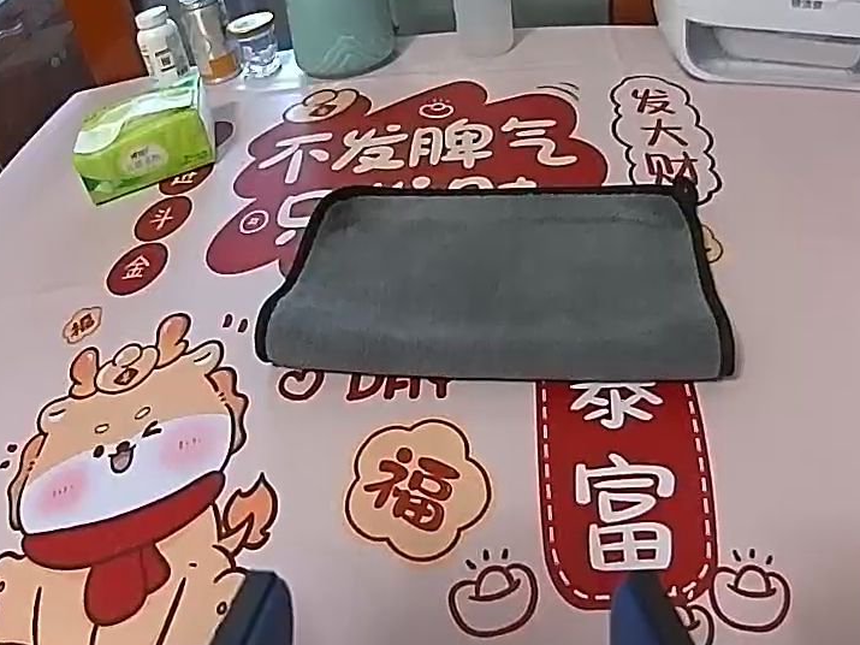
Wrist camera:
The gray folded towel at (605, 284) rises 3.0cm from the table.
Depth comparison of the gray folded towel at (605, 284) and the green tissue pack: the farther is the green tissue pack.
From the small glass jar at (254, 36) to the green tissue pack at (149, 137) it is 22.2cm.
